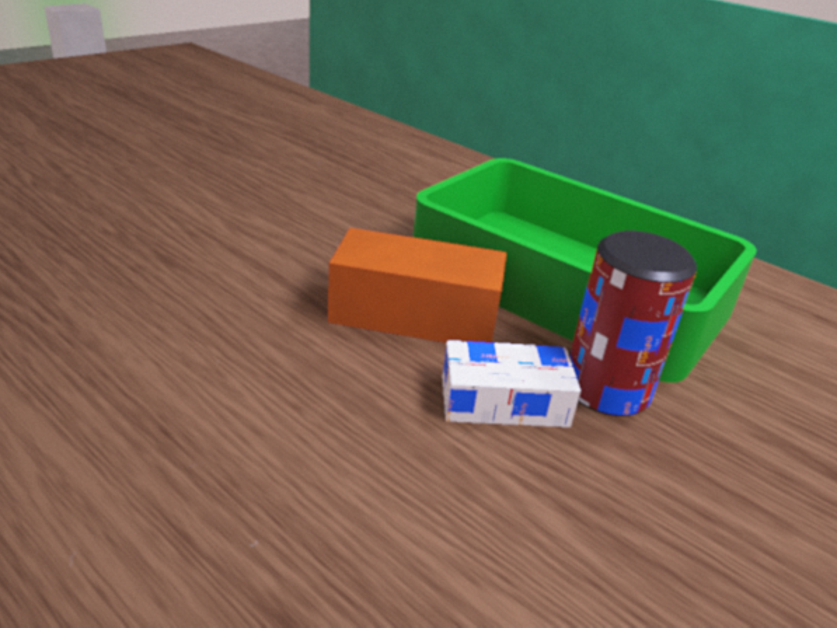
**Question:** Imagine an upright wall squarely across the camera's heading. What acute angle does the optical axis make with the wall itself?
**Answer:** 56°

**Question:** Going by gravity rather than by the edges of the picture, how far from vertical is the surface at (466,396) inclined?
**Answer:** 0°

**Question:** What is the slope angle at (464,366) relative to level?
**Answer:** 0°

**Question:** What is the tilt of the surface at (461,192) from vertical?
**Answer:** 0°

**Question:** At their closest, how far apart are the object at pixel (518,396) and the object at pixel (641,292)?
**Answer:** 0.004 m

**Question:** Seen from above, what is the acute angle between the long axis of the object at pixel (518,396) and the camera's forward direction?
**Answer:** 86°

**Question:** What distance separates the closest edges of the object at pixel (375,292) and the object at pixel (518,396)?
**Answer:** 0.036 m

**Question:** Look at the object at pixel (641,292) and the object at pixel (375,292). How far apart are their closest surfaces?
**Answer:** 0.062 m

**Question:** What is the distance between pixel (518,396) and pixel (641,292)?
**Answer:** 0.107 m

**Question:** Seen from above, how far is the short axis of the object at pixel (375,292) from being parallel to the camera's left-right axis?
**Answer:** 83°

